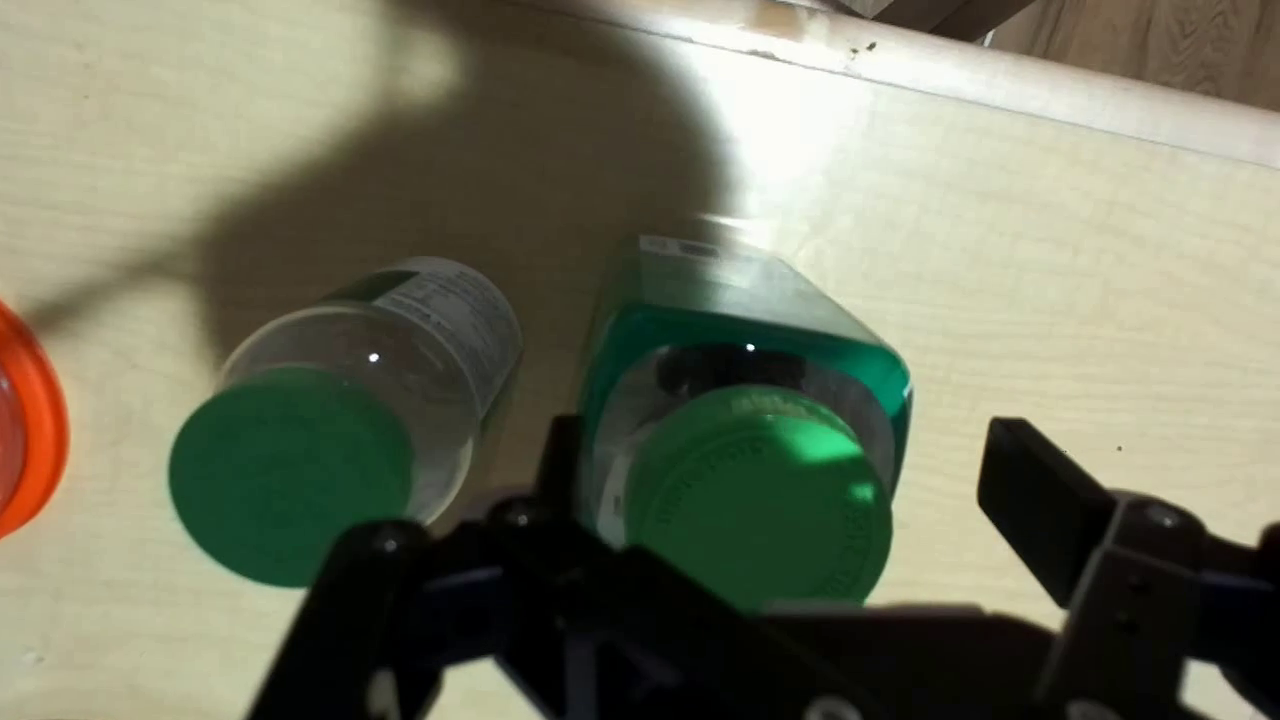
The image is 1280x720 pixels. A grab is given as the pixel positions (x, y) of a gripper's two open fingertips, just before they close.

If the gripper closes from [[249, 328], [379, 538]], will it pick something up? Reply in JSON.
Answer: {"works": true}

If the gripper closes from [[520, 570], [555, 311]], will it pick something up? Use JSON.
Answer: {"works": false, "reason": "misses"}

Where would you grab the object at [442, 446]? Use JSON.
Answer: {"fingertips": [[180, 403], [489, 415]]}

